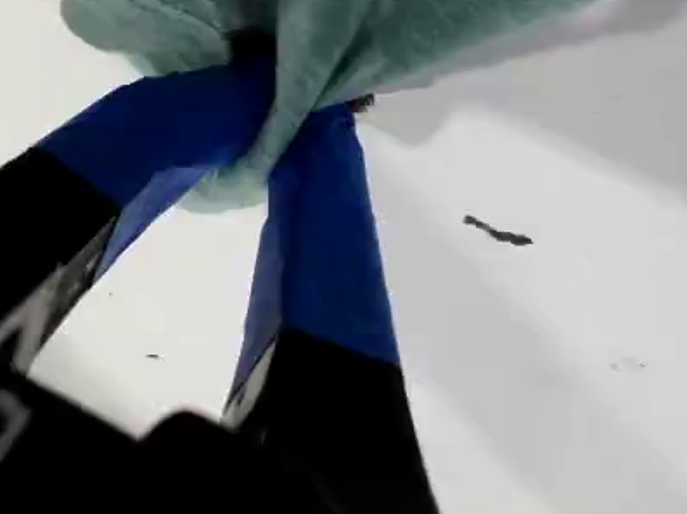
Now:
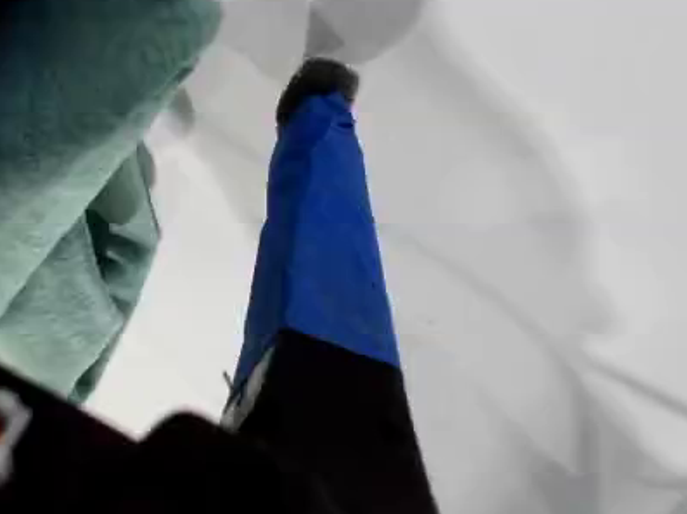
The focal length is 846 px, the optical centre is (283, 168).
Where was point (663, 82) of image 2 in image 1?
out of view
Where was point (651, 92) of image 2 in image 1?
out of view
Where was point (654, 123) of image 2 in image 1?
out of view
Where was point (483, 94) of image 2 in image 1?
out of view
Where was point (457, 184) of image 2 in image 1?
out of view
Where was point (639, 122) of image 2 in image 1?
out of view
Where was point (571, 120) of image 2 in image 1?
out of view
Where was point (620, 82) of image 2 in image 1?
out of view
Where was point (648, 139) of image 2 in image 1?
out of view
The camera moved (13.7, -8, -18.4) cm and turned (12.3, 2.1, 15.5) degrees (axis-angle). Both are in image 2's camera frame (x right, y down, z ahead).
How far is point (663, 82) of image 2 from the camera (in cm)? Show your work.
Match in image 1: out of view, so can't triangulate
Depth ≈ 16.4 cm
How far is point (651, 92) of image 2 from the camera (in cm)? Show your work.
Match in image 1: out of view, so can't triangulate
Depth ≈ 16.6 cm
